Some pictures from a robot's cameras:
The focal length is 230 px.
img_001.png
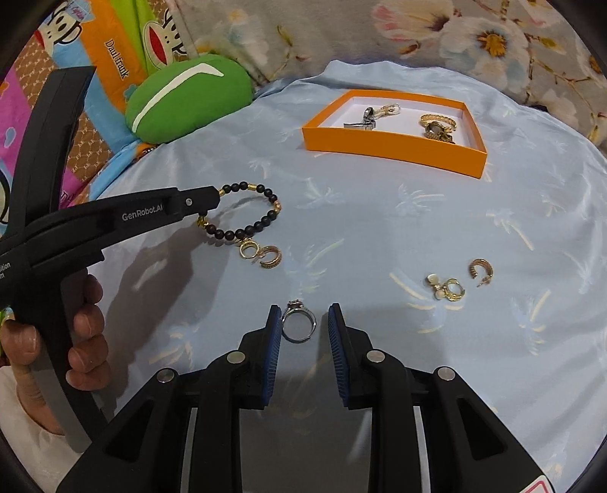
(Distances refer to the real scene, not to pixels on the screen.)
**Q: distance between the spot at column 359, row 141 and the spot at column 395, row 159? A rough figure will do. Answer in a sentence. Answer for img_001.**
As the crow flies, the spot at column 359, row 141 to the spot at column 395, row 159 is 4 centimetres.

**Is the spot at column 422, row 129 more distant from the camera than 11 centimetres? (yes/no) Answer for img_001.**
Yes.

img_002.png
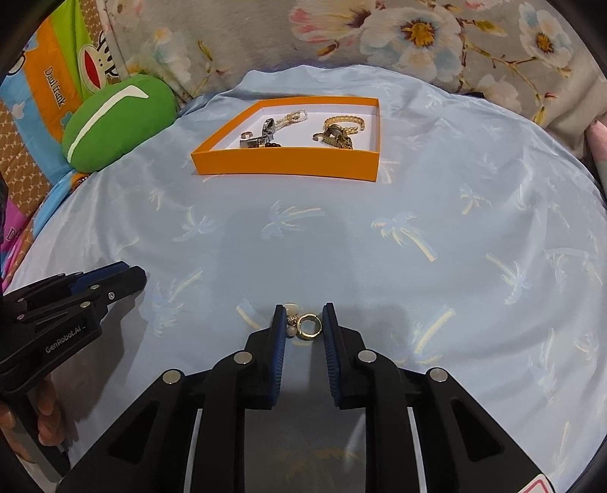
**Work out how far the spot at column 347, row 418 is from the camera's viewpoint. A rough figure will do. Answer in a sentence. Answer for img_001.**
The image puts the spot at column 347, row 418 at a depth of 9 centimetres.

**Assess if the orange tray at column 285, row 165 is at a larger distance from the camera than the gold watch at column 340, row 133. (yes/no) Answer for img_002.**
No.

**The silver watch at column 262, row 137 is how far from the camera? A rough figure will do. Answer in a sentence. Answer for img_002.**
Seen from the camera, the silver watch at column 262, row 137 lies at a depth of 28 centimetres.

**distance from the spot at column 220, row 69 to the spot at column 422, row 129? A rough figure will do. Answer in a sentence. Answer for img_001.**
The 3D distance between the spot at column 220, row 69 and the spot at column 422, row 129 comes to 53 centimetres.

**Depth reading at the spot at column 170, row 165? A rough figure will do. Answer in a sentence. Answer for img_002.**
The estimated depth of the spot at column 170, row 165 from the camera is 29 centimetres.

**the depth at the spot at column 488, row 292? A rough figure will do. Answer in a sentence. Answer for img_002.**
The distance from the camera to the spot at column 488, row 292 comes out to 12 centimetres.

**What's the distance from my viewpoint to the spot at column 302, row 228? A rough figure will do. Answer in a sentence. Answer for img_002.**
The camera depth at the spot at column 302, row 228 is 18 centimetres.

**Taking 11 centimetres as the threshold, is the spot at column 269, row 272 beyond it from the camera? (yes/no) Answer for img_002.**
Yes.

